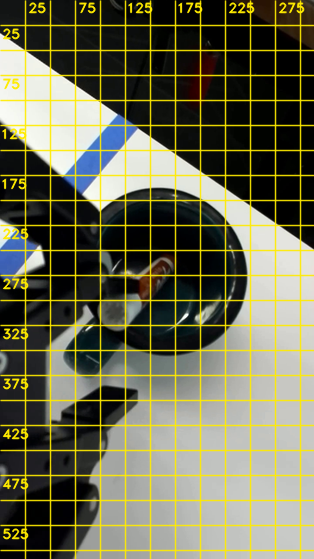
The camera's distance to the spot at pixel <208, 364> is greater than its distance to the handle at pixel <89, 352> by 8.9 cm.
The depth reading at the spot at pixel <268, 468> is 26.6 cm.
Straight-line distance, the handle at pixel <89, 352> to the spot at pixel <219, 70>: 152.5 cm.
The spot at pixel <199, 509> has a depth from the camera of 25.2 cm.
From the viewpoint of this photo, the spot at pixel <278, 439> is 27.2 cm away.
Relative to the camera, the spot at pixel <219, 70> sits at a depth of 135.4 cm.
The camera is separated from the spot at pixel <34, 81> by 30.8 cm.
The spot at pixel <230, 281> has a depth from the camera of 19.7 cm.
